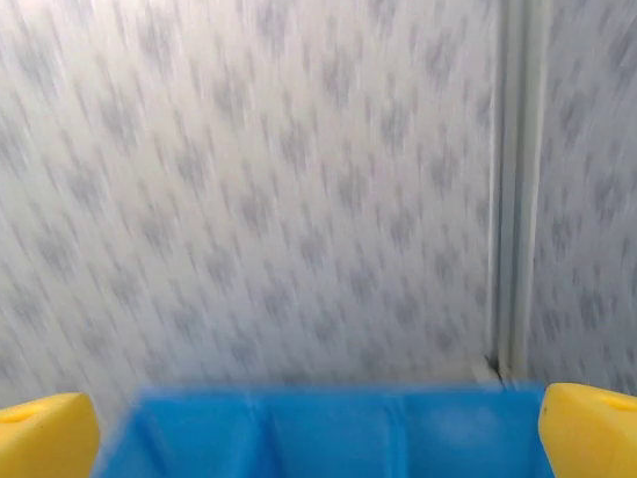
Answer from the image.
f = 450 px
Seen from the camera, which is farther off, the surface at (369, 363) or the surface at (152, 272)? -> the surface at (369, 363)
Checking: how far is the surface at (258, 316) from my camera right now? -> approx. 59 cm
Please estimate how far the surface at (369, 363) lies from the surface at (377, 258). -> approx. 17 cm
